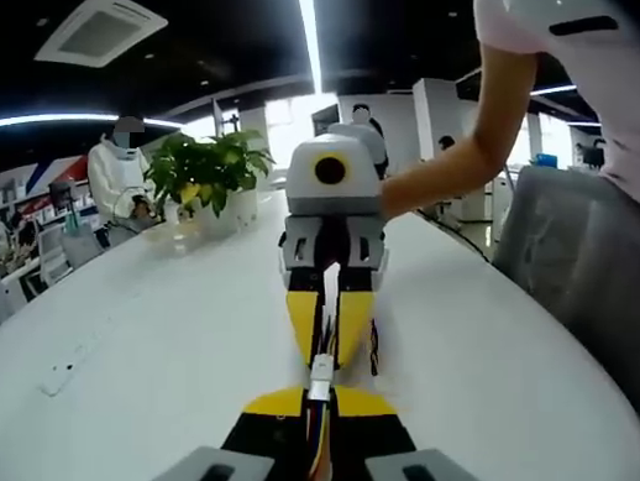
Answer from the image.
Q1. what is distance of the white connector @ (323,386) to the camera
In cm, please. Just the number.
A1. 11.2

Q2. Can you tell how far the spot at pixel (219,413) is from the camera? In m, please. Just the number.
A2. 0.158

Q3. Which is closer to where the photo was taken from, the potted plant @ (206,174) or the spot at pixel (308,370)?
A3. spot at pixel (308,370)

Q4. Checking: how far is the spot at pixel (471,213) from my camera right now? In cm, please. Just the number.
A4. 347.5

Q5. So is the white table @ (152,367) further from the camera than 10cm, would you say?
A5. yes

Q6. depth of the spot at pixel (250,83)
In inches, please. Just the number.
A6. 164.5

